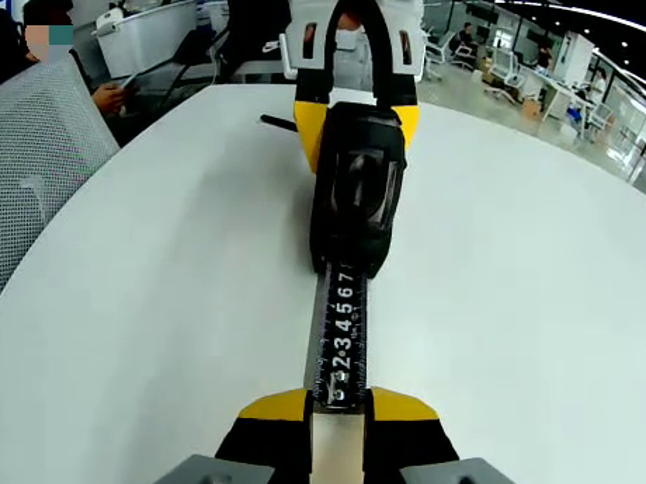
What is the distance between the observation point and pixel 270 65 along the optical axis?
85.6 centimetres

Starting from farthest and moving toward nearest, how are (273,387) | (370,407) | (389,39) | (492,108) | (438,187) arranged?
(492,108) → (438,187) → (389,39) → (273,387) → (370,407)

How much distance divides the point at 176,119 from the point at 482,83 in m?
4.979

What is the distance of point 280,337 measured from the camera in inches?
5.64

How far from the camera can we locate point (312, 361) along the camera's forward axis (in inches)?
5.35

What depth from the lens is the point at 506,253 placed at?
0.652 feet

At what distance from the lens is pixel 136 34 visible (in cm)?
71.7

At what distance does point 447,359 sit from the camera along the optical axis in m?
0.139

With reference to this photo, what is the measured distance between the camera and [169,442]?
98mm

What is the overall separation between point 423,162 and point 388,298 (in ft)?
0.569

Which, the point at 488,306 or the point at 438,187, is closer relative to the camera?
the point at 488,306

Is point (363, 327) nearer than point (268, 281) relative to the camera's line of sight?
Yes

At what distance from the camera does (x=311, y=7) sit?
144 millimetres

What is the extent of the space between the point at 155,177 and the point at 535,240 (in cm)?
34.2

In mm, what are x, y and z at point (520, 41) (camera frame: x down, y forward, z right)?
(-3756, 3639, 3575)

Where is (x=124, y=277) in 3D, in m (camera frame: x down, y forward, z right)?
(0.022, 0.157, -0.126)

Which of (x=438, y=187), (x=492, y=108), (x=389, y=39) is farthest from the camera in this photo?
(x=492, y=108)

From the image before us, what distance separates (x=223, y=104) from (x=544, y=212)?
0.419 m

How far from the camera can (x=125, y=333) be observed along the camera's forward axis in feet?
0.434

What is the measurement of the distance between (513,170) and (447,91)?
3.577 metres

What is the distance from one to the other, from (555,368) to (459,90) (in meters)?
4.091

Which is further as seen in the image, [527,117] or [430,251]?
[527,117]

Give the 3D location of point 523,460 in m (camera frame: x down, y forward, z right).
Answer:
(0.113, 0.094, 0.100)
